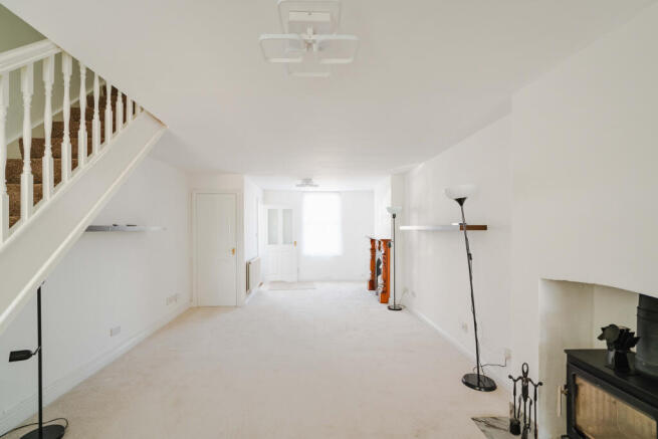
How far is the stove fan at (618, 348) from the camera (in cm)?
146.5
